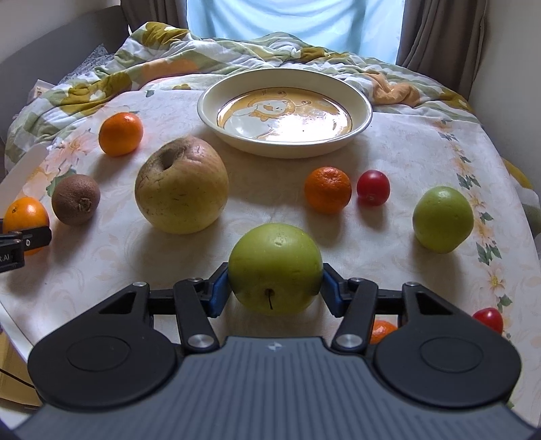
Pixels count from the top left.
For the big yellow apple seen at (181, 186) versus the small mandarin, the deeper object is the small mandarin.
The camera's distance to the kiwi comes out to 17.0 cm.
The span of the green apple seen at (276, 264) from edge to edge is 4.6 cm.
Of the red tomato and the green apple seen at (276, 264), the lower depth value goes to the green apple.
